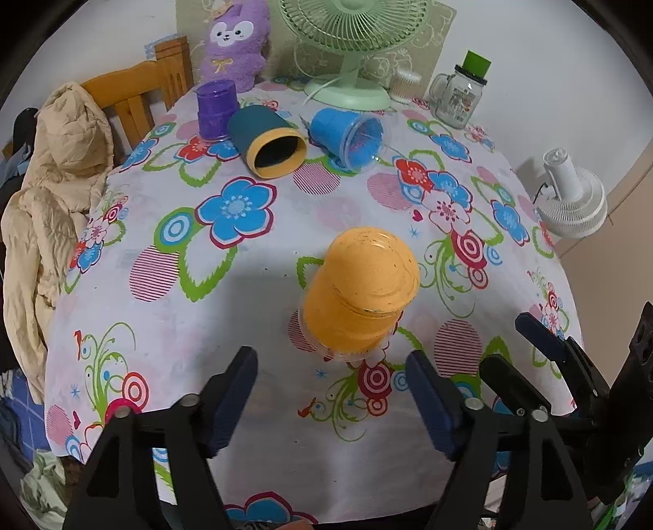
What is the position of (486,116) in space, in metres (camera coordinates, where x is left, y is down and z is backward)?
(-0.442, -0.472, -0.481)

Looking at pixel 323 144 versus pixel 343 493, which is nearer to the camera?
pixel 343 493

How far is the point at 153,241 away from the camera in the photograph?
0.206 meters

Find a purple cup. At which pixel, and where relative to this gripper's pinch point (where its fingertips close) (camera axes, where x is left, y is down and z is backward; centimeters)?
(216, 108), offset (14.4, -26.1, -10.9)

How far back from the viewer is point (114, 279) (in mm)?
182

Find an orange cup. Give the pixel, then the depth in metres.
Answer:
(358, 289), 0.125 metres

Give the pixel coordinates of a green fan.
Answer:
[350, 40]

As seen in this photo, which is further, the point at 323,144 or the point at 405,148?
the point at 405,148

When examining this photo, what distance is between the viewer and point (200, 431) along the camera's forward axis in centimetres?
6.3

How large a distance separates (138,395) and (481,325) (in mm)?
321

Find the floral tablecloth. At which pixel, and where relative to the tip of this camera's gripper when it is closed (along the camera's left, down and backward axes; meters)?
[245,285], offset (0.070, -0.034, -0.072)

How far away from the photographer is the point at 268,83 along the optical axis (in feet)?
1.295

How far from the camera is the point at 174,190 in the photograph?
0.237 metres

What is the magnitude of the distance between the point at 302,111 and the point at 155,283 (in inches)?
13.56

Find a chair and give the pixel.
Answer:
(136,84)

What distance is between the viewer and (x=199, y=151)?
27.3 centimetres

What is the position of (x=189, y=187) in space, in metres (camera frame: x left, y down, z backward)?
(0.160, -0.112, -0.242)

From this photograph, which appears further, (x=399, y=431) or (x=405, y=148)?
(x=405, y=148)

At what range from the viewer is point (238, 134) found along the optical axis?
0.775ft

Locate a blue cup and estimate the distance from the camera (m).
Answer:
[346,136], 0.233 m

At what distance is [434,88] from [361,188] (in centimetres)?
42.6

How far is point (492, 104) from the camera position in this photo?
44.0cm

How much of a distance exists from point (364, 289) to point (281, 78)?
560 mm
